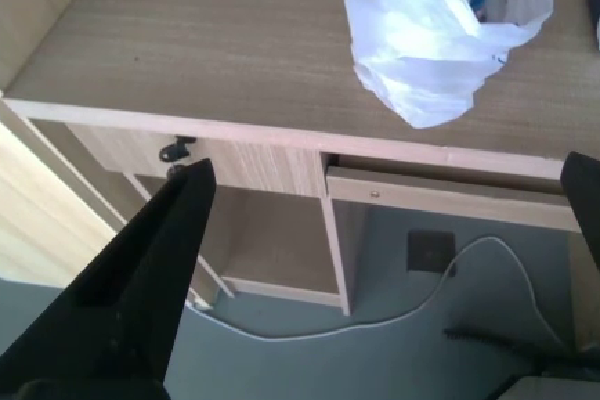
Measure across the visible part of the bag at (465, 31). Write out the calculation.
Real span ≈ 15.7 cm
Endpoints: (351, 31), (538, 31)
Span in pixels = 538 - 351 = 187 px
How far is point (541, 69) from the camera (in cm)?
43.8
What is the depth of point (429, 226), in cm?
112.4
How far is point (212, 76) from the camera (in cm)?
44.6
